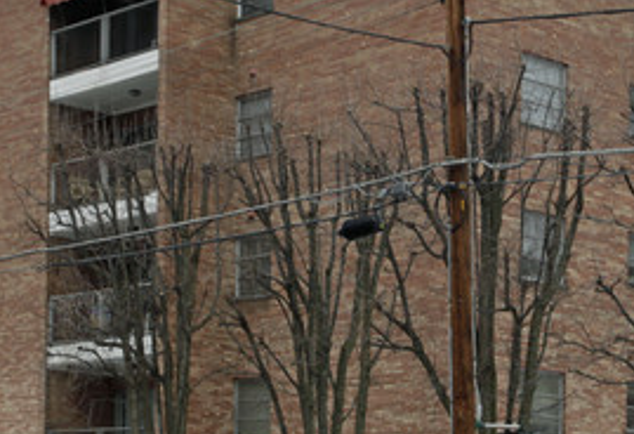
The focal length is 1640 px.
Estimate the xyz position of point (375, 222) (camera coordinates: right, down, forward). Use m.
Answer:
(0.70, 0.07, 19.52)

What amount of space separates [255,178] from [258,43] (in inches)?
309

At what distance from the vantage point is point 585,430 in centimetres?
3151

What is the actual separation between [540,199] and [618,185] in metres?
3.82

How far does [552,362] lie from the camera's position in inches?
1214

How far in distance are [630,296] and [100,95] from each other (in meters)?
12.6

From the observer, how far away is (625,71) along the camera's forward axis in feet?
106

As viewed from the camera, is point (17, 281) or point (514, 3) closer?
point (514, 3)

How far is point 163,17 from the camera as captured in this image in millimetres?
33485

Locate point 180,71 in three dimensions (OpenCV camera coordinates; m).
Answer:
(-2.78, -2.95, 33.41)

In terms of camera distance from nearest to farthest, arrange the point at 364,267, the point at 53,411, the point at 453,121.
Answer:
the point at 453,121 < the point at 364,267 < the point at 53,411

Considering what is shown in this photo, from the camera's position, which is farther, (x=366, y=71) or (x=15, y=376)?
(x=15, y=376)

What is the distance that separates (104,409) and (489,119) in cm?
1661

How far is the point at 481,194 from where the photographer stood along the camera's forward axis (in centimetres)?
2414

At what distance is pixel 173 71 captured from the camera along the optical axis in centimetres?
3332

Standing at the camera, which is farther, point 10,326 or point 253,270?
point 10,326

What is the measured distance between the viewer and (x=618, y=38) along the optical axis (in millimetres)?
32566

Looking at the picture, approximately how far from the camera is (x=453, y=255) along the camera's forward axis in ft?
61.1

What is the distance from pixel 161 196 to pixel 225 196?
112 inches

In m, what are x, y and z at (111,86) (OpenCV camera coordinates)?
(-4.43, -2.83, 35.63)

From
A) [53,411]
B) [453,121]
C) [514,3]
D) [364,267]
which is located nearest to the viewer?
[453,121]

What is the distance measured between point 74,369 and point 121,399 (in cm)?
121

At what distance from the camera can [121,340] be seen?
29050 millimetres
